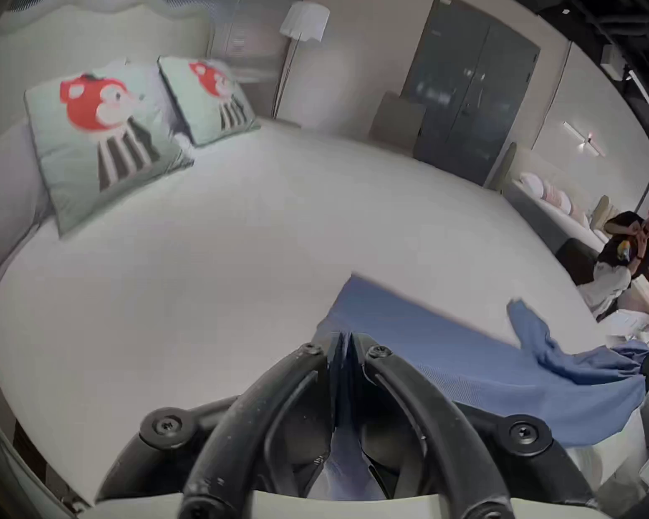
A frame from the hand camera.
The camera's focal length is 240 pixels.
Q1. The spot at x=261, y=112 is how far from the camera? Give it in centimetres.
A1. 201.9 centimetres

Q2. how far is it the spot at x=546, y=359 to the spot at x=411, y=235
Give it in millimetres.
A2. 422 millimetres

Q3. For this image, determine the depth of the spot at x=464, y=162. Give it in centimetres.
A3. 240.9 centimetres

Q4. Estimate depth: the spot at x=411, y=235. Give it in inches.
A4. 21.3 inches

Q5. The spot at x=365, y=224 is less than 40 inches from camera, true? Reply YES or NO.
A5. YES

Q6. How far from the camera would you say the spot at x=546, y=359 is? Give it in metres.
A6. 0.302 metres

